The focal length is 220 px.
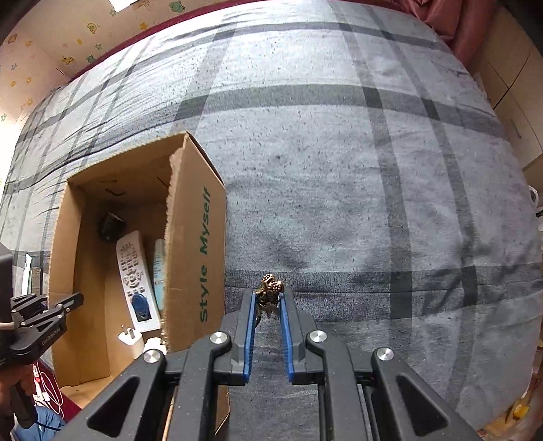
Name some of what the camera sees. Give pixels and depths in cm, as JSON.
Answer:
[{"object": "plaid sheet", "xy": [343, 169], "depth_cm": 26.0}]

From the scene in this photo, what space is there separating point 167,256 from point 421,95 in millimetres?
457

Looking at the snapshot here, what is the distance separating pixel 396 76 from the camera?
0.994ft

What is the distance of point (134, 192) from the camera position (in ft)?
0.851

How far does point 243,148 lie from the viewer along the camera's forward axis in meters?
0.289

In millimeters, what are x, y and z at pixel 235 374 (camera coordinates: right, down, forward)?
(-12, 50, 58)

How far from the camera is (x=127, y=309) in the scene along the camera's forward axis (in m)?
0.244

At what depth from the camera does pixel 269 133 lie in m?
0.292

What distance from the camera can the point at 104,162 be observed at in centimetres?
19.4

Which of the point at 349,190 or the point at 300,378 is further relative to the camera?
the point at 349,190

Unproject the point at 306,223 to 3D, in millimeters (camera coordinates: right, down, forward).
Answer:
(39, 3, 248)

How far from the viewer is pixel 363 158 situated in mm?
261

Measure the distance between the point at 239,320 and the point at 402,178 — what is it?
261 mm

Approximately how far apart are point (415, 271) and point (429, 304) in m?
0.045

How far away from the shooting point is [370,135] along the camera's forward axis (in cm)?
27.1

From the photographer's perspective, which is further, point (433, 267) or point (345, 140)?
point (345, 140)

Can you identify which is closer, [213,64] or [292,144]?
[292,144]

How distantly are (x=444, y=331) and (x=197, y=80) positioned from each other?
576 mm
